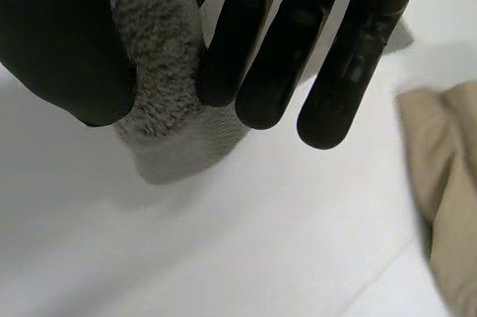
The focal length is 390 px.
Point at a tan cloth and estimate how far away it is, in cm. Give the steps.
Location: (464, 130)
Edge pixels: (460, 85), (460, 311)
Span in pixels = 311 - 85 = 226 px
Actual span ≈ 18.3 cm
Depth = focal length * actual span / span in pixels = 390 * 18.3 / 226 = 31.6 cm
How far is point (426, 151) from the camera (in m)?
0.324
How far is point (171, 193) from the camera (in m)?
0.213
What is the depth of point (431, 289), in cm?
31.9
